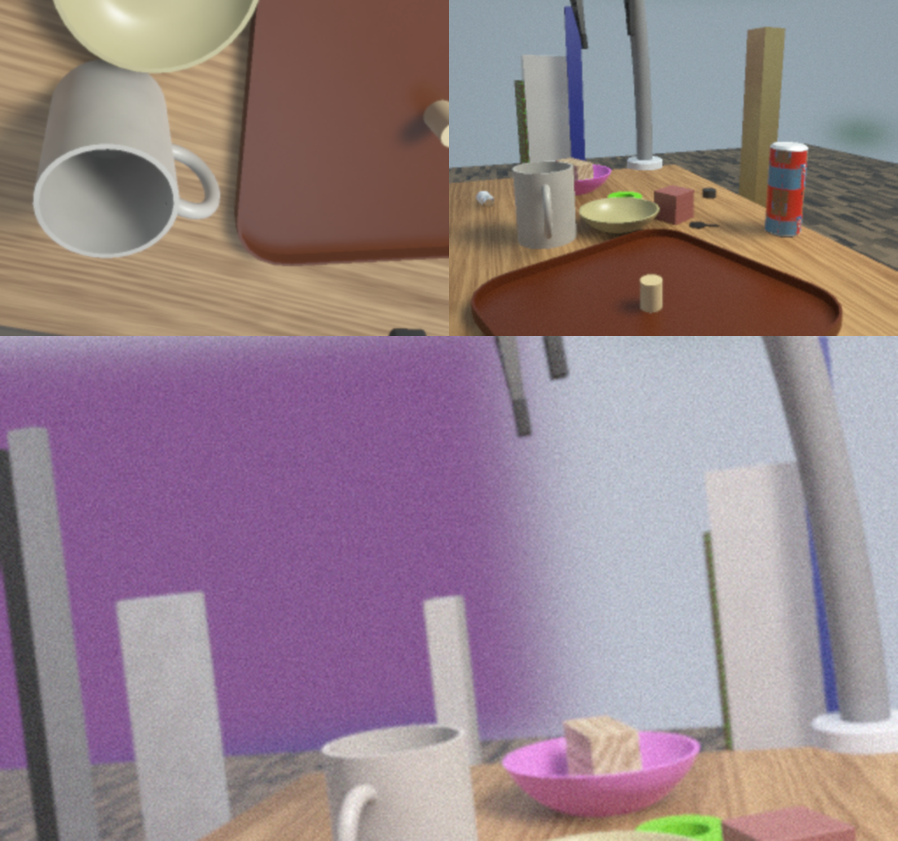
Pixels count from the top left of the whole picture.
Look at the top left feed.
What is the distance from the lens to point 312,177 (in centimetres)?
45.8

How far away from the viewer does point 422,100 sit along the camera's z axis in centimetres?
43.2

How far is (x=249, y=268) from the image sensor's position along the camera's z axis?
509 mm

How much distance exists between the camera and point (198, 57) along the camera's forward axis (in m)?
0.358

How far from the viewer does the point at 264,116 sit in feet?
1.376

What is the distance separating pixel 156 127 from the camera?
0.335m

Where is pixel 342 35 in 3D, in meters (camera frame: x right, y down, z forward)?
(0.077, -0.087, 0.392)

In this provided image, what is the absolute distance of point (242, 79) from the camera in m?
0.403

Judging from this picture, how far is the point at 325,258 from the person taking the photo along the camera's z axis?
0.501 metres

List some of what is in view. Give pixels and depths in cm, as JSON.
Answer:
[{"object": "mug", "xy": [109, 181], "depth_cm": 39.6}, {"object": "tray", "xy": [398, 53], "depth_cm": 40.7}, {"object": "cap", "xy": [448, 123], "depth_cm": 41.3}]
